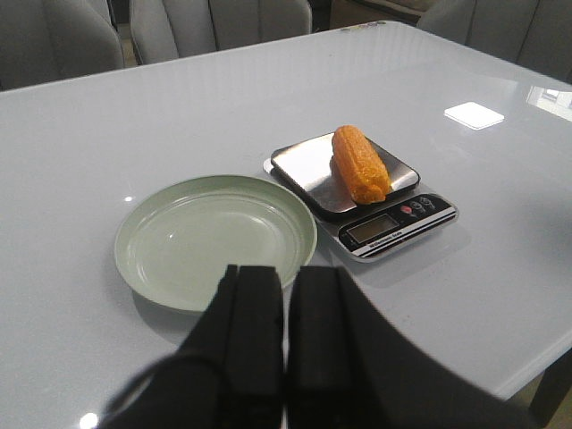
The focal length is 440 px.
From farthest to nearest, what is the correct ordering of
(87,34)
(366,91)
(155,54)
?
(155,54), (87,34), (366,91)

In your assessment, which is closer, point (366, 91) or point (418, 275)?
point (418, 275)

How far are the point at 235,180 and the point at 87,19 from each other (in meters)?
0.678

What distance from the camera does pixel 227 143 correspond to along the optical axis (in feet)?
2.071

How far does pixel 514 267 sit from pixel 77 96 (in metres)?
0.701

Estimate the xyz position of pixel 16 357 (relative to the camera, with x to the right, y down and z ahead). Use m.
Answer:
(-0.219, 0.133, 0.358)

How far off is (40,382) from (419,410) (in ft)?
1.209

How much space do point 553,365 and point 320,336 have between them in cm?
38.8

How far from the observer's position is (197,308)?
0.366 metres

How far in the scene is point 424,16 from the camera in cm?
106.3

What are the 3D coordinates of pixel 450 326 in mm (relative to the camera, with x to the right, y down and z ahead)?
(145, 116, 388)

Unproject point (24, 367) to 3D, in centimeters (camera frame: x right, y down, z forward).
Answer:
(-20.9, 13.8, 35.2)

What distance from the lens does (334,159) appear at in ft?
1.737

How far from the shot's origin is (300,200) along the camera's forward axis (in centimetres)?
47.3

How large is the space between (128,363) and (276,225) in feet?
0.643

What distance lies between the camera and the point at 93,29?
956mm

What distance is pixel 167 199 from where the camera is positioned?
0.488m

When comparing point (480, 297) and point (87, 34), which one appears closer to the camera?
point (480, 297)

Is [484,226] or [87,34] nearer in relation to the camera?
[484,226]

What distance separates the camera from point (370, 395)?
6.8 cm

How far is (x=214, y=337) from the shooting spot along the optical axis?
8.2 centimetres

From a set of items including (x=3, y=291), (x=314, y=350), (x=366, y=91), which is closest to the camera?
(x=314, y=350)

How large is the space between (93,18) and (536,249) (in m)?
0.947
